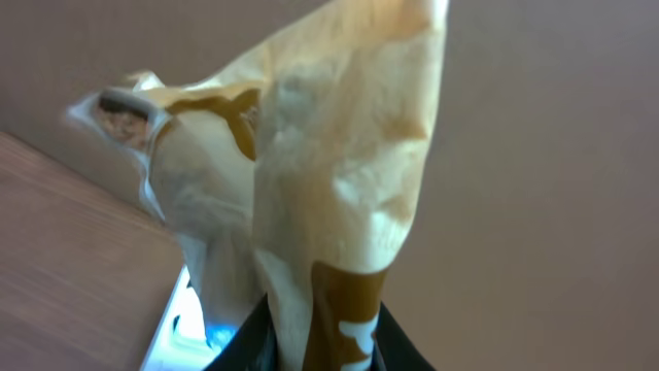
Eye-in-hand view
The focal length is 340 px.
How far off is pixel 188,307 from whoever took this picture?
roughly 29.5 cm
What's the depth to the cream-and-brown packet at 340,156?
roughly 6.4 cm
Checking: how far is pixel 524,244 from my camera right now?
roughly 33.4 cm
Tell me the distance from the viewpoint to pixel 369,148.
roughly 6.3 cm
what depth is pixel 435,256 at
roughly 36.9 cm
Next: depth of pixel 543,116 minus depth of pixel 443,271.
roughly -10.5 cm
